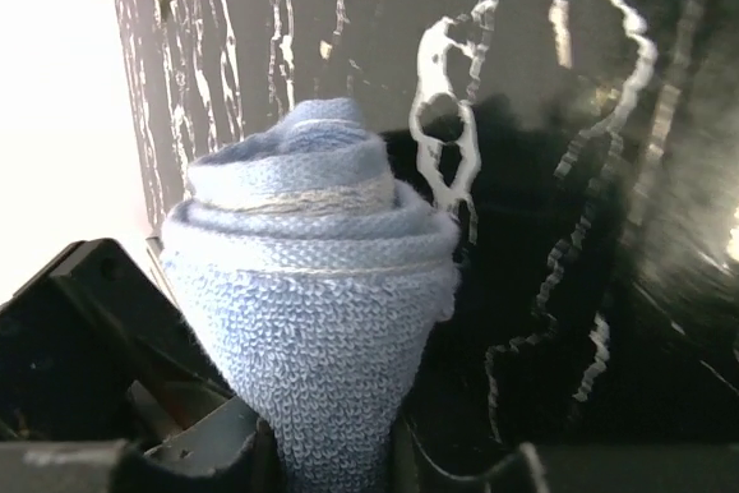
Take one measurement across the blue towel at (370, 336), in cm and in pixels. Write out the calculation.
Real size ≈ 4.5 cm
Opposite edges: (235, 391), (452, 304)
Size in the image = √((452 − 235)² + (391 − 304)²) = 234 px
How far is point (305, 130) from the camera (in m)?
0.102
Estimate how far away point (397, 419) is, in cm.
9.2
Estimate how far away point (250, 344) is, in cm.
8.9
